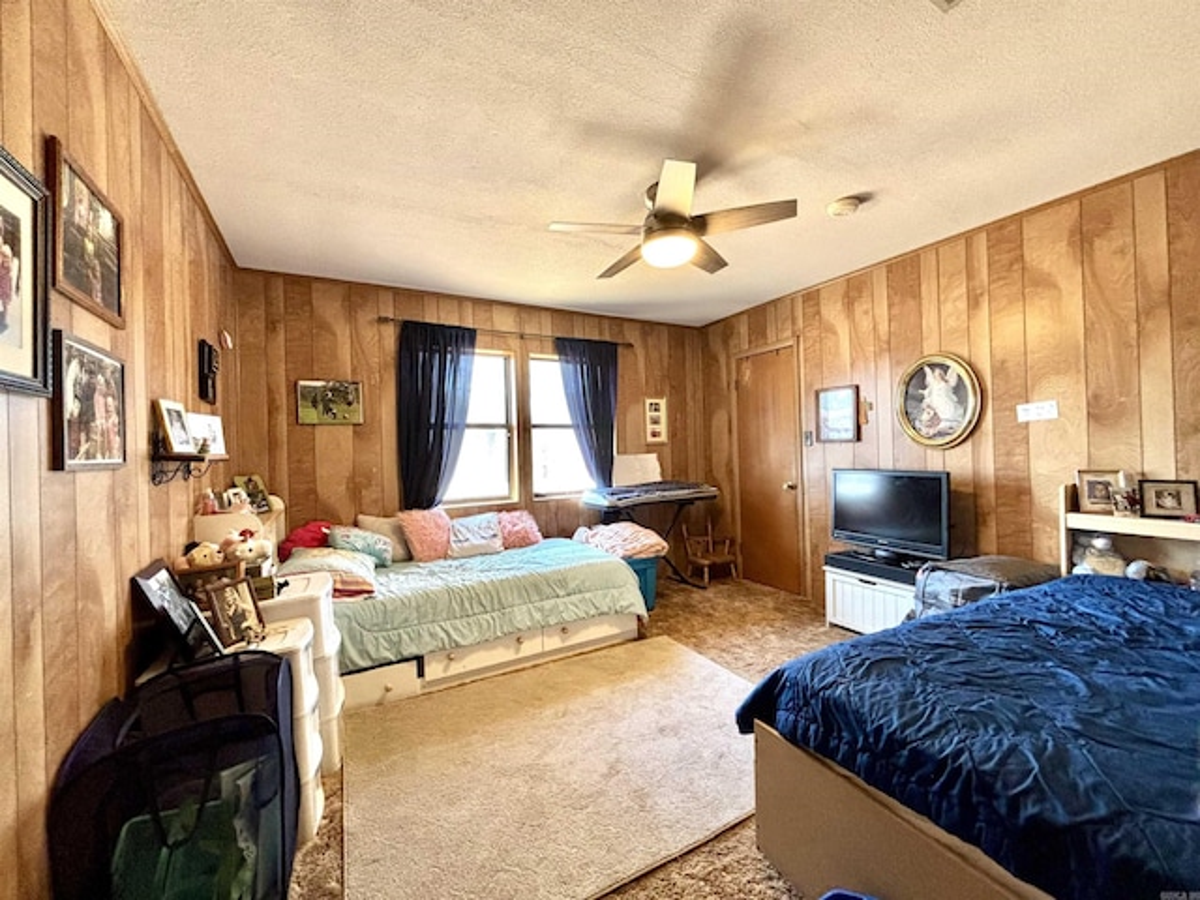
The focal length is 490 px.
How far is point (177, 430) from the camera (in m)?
1.797
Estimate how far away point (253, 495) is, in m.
3.144
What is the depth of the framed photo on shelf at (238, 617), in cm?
171.6
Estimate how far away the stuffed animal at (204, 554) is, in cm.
184.6
